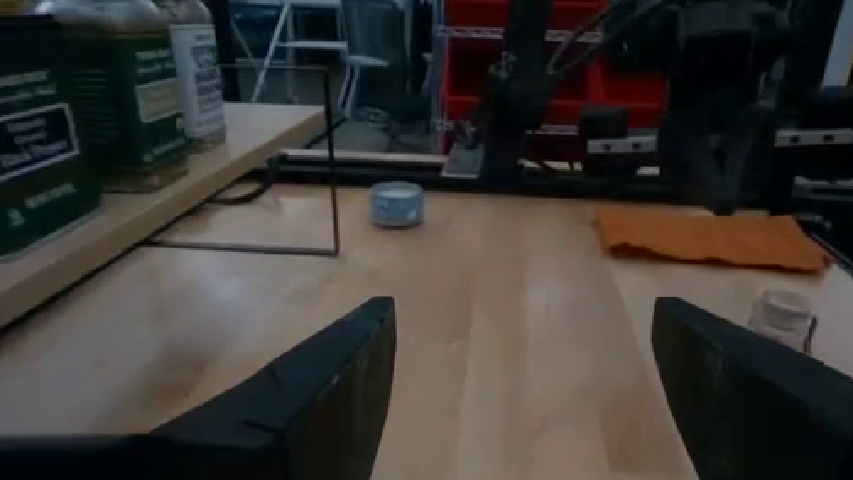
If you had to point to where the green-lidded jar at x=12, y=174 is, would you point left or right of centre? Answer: left
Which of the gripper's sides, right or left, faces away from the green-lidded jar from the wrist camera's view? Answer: right
